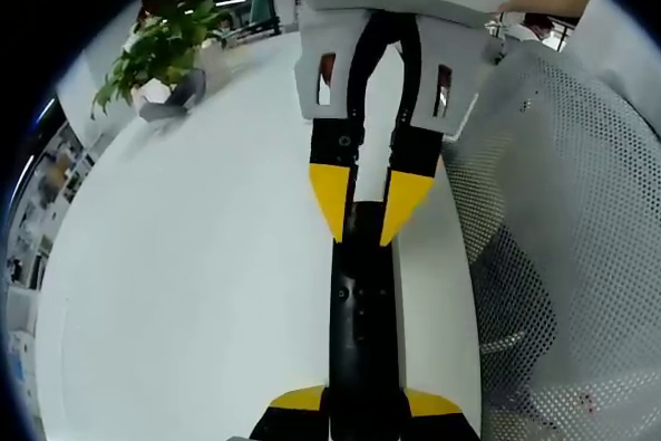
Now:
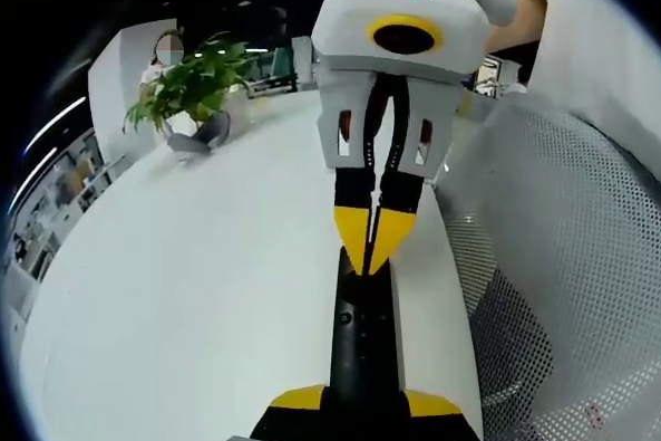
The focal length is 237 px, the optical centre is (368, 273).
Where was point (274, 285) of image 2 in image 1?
[263, 263]
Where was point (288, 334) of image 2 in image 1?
[283, 319]
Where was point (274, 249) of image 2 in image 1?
[260, 219]
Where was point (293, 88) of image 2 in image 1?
[276, 32]
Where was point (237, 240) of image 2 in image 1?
[220, 212]
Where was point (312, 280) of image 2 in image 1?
[303, 254]
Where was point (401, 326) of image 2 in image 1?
[402, 304]
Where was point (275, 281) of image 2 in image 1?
[264, 259]
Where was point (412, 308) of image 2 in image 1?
[414, 283]
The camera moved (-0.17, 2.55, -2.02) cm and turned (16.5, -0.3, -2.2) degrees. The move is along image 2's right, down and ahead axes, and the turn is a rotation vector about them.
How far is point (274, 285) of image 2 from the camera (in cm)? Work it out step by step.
Match in image 1: (263, 263)
Lens distortion: too large to triangulate
Depth ≈ 17.3 cm
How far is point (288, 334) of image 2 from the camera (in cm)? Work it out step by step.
Match in image 1: (283, 319)
Lens distortion: small
Without the rotation = (283, 319) rotated by (-16.5, 0.3, 2.2) degrees = (272, 392)
Shift in y = 392 − 334 = 58 px
Pixels from centre = 392 − 273 = 119 px
Depth = (focal length × move down − pixels from centre × move ahead) / shift = (237 × 2.55 − 119 × (-2.02)) / 58 = (604.35 − (-240.38)) / 58 = 844.73 / 58 = 14.6 cm
